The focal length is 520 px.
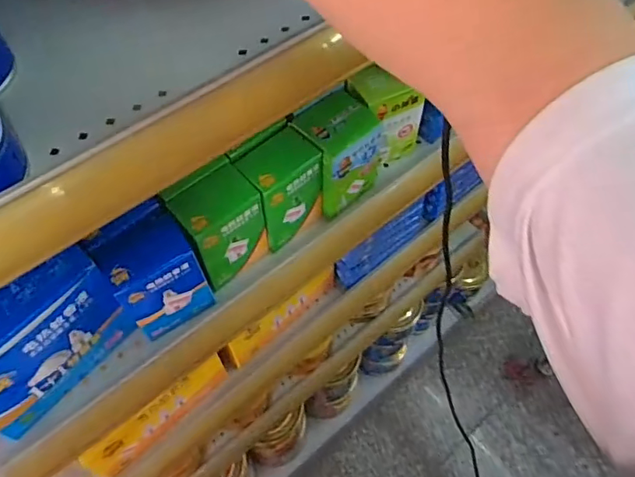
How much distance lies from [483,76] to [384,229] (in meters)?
0.499

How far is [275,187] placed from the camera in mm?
442

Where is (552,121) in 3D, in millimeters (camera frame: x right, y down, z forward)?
(86, -44, 194)

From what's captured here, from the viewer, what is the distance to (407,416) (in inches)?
60.73

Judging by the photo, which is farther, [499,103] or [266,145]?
[266,145]

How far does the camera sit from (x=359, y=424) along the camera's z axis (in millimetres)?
1543

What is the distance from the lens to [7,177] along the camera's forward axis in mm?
254

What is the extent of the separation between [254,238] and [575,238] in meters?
0.318

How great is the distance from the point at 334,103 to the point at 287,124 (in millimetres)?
50

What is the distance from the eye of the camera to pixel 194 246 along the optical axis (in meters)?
0.414

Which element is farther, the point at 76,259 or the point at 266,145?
the point at 266,145

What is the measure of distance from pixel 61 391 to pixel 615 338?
41.3 centimetres

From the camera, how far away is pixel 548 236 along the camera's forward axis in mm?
210

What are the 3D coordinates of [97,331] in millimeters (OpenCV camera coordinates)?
(-182, 74, 426)

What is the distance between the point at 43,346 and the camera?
1.228 feet

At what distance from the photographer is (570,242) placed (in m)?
0.203

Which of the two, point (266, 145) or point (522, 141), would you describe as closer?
point (522, 141)

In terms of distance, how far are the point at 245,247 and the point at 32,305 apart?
0.181 meters

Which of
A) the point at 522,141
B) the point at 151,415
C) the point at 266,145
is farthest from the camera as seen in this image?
the point at 151,415

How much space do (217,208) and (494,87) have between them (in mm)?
272

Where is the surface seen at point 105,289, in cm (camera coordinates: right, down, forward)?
(-16.6, 3.8, 40.0)

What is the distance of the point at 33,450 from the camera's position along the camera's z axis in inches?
17.12

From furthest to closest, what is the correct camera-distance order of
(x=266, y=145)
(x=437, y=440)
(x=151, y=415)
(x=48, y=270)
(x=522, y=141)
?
1. (x=437, y=440)
2. (x=151, y=415)
3. (x=266, y=145)
4. (x=48, y=270)
5. (x=522, y=141)
